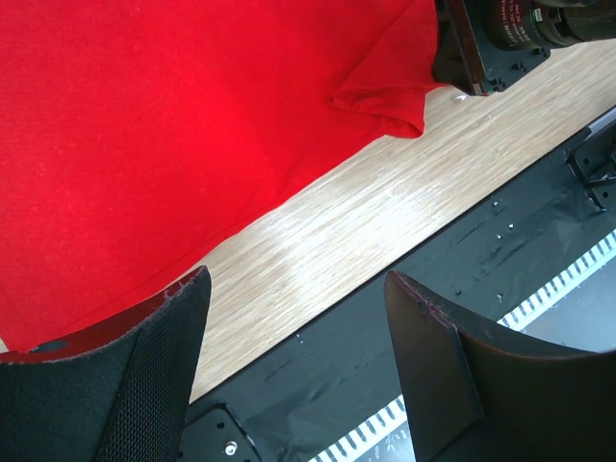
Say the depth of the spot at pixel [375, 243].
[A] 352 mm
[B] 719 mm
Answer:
[A] 352 mm
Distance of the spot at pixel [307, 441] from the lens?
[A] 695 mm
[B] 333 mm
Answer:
[B] 333 mm
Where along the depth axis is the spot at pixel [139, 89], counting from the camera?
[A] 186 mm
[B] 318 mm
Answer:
[B] 318 mm
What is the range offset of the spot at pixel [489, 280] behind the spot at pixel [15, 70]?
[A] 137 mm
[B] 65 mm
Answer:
[B] 65 mm
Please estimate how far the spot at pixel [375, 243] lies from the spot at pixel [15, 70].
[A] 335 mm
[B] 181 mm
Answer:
[A] 335 mm
